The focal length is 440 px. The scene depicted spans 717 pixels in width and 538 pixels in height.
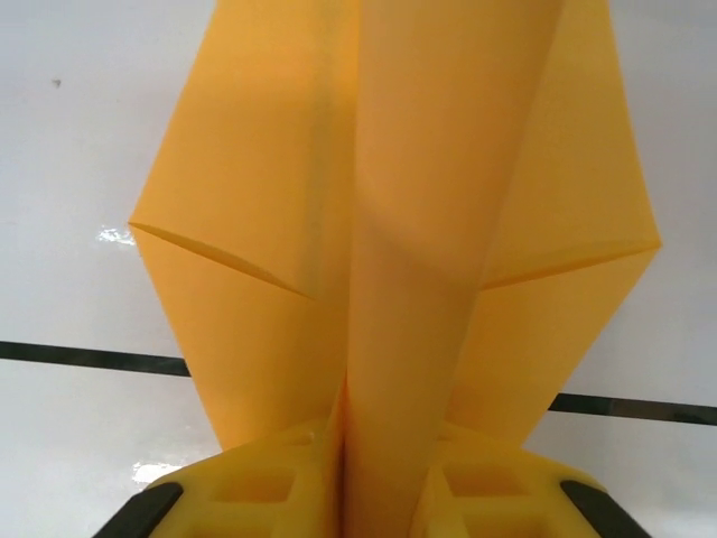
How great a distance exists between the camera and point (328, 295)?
0.286 feet

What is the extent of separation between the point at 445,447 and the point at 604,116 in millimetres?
68

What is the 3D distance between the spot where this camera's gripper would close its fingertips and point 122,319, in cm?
5.8

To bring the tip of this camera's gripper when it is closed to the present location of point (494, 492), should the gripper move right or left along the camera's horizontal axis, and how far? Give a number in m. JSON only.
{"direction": "right", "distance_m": 0.019}

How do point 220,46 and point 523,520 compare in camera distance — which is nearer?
point 523,520

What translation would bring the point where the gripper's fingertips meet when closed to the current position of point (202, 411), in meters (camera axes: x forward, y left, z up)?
(0.002, 0.036, 0.005)

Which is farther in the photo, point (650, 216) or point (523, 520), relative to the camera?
point (650, 216)

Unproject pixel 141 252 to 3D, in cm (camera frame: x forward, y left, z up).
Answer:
(8.9, 4.4, 0.4)

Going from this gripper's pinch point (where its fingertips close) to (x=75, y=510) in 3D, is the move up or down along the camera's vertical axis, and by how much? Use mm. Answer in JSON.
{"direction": "down", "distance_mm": 19}

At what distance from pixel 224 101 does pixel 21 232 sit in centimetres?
5.3

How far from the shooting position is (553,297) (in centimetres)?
8.5

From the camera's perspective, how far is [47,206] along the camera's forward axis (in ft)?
0.304

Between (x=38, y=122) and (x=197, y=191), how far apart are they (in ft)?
0.126

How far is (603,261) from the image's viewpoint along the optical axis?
0.279 ft

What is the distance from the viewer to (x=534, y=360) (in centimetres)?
8.7

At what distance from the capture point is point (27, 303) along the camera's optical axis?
0.095 meters

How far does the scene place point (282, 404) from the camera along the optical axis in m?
0.089

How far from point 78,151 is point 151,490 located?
69 millimetres

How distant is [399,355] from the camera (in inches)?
2.10

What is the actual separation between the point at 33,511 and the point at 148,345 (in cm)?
4.8

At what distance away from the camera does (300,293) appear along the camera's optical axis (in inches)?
3.44

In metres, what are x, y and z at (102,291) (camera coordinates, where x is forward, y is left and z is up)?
(0.094, 0.055, -0.004)

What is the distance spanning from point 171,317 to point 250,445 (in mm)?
31

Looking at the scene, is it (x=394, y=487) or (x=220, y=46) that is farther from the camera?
(x=220, y=46)

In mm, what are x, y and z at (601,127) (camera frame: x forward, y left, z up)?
(84, -46, 28)
